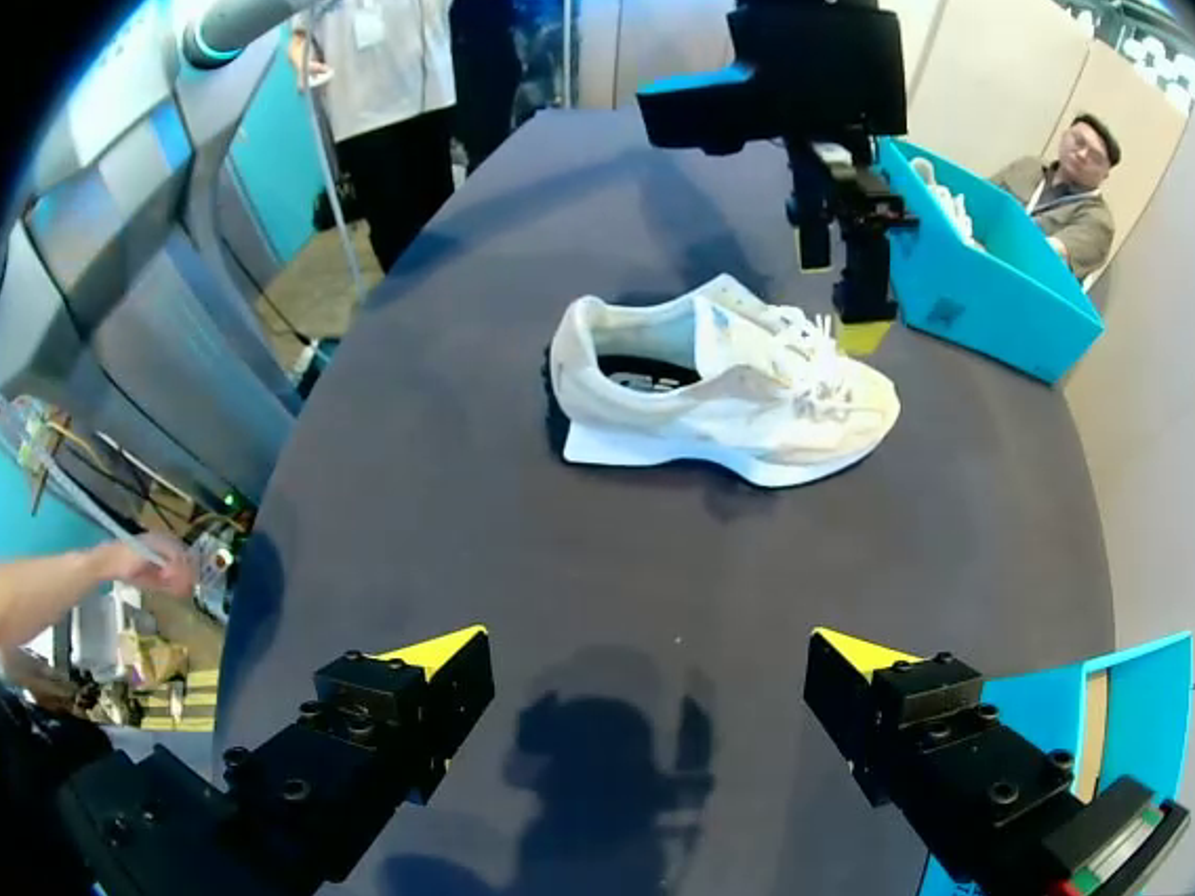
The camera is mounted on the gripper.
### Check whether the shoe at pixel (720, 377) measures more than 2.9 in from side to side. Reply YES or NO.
YES

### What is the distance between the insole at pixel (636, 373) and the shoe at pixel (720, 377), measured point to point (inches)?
In the real scene, the insole at pixel (636, 373) and the shoe at pixel (720, 377) are separated by 3.6 in, point to point.

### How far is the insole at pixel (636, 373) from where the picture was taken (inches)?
The z-distance from the camera to the insole at pixel (636, 373) is 13.2 in.

